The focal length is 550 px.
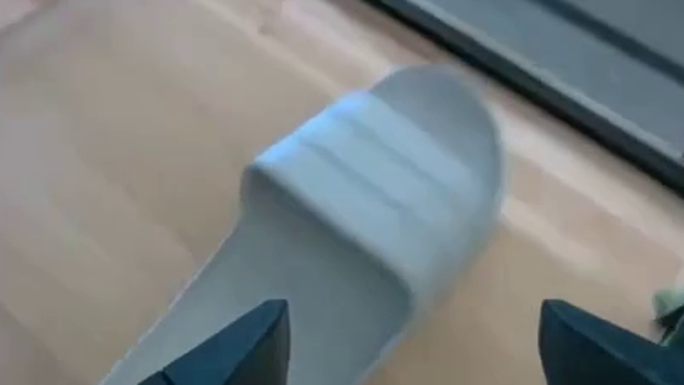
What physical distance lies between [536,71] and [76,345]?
452mm

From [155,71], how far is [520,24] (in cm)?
158.2

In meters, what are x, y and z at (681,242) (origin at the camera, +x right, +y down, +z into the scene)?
(0.291, 0.043, 0.444)

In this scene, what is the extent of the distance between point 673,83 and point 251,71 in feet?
5.38

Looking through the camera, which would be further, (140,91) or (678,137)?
(678,137)

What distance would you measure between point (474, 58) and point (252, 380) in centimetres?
51.0

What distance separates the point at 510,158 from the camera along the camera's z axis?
48.9 cm

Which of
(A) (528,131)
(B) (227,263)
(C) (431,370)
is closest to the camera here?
(B) (227,263)

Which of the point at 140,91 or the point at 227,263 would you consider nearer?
the point at 227,263

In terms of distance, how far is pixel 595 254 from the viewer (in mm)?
441

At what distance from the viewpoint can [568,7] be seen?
69.82 inches

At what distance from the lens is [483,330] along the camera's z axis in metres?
0.35

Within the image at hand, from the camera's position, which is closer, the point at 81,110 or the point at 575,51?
the point at 81,110

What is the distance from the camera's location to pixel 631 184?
47.2cm

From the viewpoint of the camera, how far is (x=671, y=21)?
173.9 cm

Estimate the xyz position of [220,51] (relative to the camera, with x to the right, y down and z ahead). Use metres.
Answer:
(-0.086, -0.100, 0.405)

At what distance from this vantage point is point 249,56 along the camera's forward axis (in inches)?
16.03

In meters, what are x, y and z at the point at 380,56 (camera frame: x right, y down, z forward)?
(0.040, -0.136, 0.558)

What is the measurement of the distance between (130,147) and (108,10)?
0.328 feet

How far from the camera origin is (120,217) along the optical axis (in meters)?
0.37

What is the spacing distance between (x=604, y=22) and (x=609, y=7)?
75 millimetres

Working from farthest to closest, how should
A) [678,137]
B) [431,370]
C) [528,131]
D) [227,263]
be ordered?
[678,137]
[528,131]
[431,370]
[227,263]

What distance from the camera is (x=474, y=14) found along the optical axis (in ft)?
5.78
